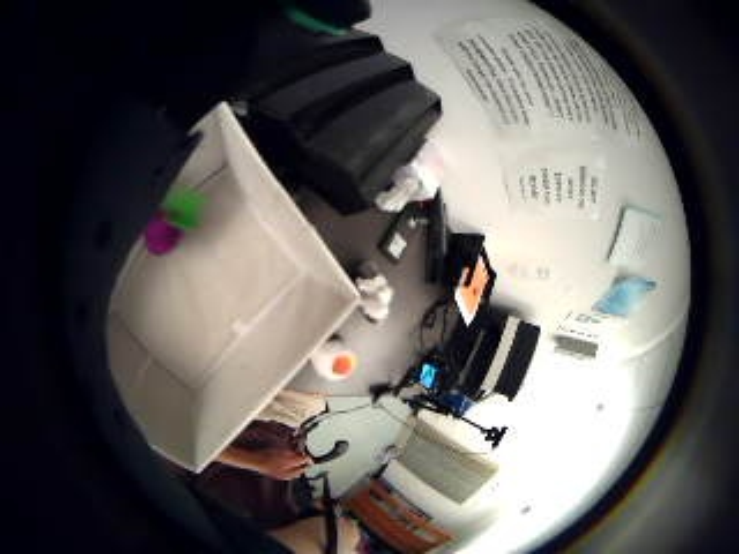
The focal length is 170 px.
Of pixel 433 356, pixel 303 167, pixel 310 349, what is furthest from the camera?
pixel 433 356

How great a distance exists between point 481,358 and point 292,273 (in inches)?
48.50

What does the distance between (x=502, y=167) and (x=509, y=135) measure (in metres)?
0.09

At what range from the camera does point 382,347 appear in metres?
0.48

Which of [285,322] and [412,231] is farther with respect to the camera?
[412,231]

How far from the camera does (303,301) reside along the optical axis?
0.812ft

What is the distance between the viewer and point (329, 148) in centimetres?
18.5

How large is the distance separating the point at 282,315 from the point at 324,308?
0.09 metres

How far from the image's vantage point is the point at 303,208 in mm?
348

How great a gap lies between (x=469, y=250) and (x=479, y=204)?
0.17m

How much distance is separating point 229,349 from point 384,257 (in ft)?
1.35

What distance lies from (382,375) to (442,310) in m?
0.33

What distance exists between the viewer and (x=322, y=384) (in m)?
0.37

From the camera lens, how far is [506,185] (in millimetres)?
383

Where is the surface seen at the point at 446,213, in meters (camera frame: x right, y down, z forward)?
(0.266, -0.199, 0.604)

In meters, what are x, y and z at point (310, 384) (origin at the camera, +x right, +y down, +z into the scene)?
(-0.156, 0.284, 0.355)

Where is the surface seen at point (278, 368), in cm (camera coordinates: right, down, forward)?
(-10.5, 11.0, 15.6)

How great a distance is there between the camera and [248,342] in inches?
8.76

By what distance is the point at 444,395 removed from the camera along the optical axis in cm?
68.2

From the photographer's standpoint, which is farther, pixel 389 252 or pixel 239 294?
pixel 389 252

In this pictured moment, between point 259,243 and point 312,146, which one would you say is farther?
point 259,243

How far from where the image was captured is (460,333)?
773 millimetres

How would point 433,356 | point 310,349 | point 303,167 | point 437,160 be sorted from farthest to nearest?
point 433,356, point 437,160, point 303,167, point 310,349
